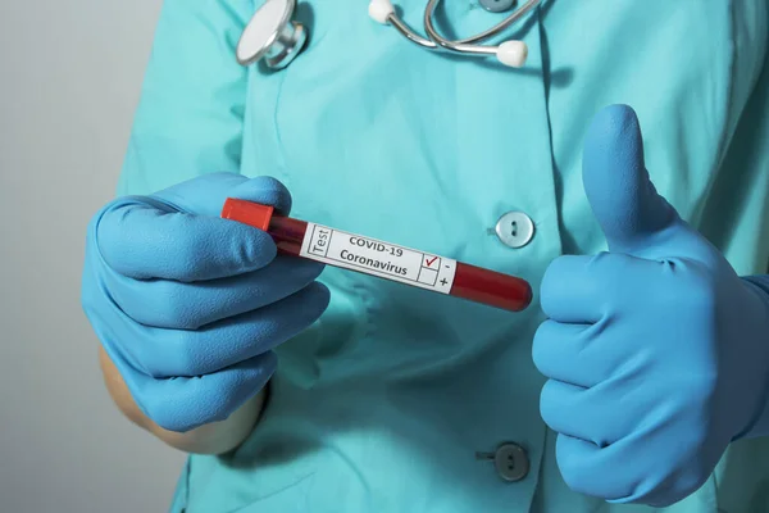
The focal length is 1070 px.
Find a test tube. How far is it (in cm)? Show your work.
Location: (383, 257)
Edges: (222, 210), (529, 300)
Size in pixels = √((529 − 222)² + (300 − 210)²) = 320 px
True size ≈ 10.6 cm
Depth = focal length × true size / size in pixels = 1070 × 10.6 / 320 = 35.4 cm
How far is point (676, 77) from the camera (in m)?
0.390
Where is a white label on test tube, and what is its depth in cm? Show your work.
Location: (378, 258)
Edges: (304, 239), (453, 277)
Size in pixels = √((453 − 304)² + (277 − 239)²) = 154 px
True size ≈ 5.1 cm
Depth = focal length × true size / size in pixels = 1070 × 5.1 / 154 = 35.4 cm
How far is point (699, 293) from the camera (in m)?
0.335
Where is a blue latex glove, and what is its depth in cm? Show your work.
Location: (195, 296)
Edges: (190, 181), (200, 425)
Size in pixels = √((200 − 190)² + (425 − 181)²) = 244 px
True size ≈ 8.4 cm
Depth = focal length × true size / size in pixels = 1070 × 8.4 / 244 = 36.8 cm
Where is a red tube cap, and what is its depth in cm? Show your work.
Location: (248, 213)
Edges: (223, 207), (271, 218)
Size in pixels = √((271 − 223)² + (218 − 207)²) = 49 px
True size ≈ 1.6 cm
Depth = focal length × true size / size in pixels = 1070 × 1.6 / 49 = 34.9 cm
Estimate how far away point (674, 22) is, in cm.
39.0
